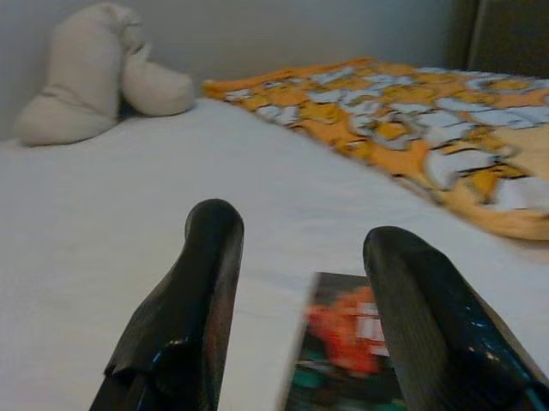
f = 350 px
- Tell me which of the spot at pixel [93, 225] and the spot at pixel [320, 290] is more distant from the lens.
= spot at pixel [93, 225]
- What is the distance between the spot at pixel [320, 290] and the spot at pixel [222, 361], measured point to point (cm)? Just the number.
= 31.0
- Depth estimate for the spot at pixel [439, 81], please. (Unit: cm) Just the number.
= 101.8
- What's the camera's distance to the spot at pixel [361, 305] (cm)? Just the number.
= 35.0
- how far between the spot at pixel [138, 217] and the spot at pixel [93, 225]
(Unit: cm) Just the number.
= 6.5
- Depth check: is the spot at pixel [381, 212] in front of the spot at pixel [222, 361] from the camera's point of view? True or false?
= False
